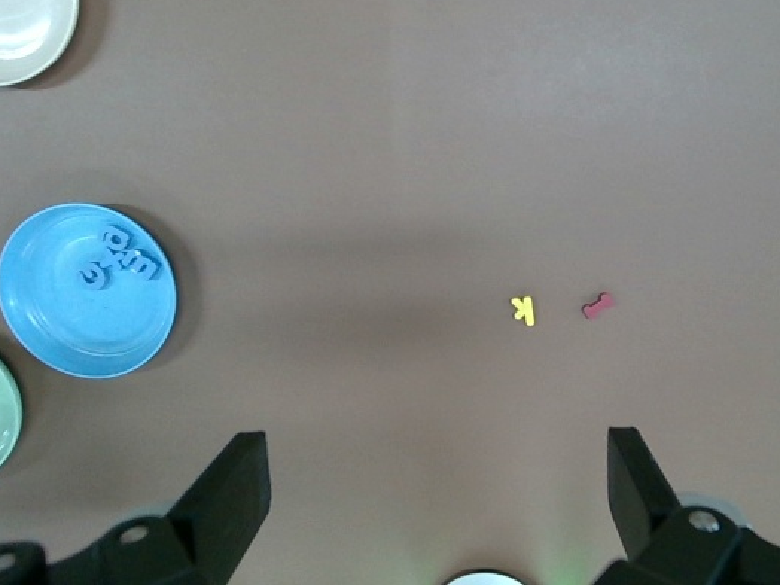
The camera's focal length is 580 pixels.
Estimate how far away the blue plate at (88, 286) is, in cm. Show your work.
Actual span ≈ 19.6 cm
Edge pixels: (21, 225), (153, 357)
Span in pixels = √((153 − 21)² + (357 − 225)²) = 187 px
Depth = focal length × actual span / span in pixels = 580 × 19.6 / 187 = 60.8 cm
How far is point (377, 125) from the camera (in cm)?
61.6
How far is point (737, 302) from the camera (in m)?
0.634
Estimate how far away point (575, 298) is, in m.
0.639
